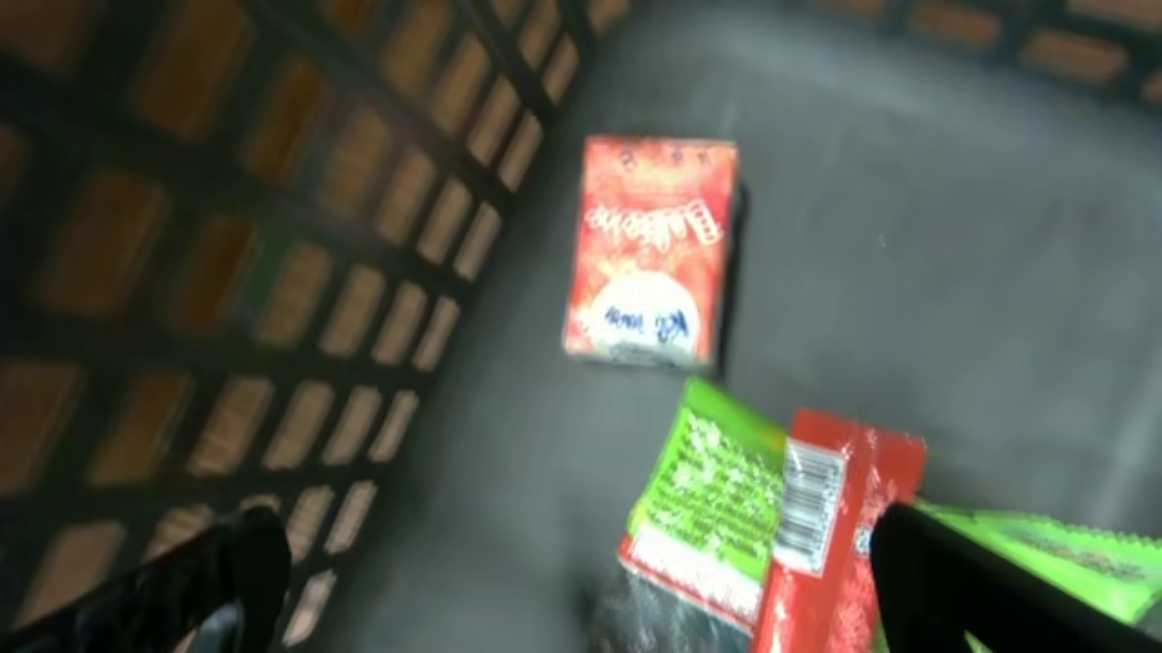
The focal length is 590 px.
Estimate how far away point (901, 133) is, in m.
0.207
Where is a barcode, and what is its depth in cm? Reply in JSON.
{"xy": [812, 474], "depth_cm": 16.1}
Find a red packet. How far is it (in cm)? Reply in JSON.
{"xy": [659, 180], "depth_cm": 19.8}
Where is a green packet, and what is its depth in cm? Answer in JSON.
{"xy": [703, 517], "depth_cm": 18.8}
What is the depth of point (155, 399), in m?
0.119
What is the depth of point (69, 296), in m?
0.098
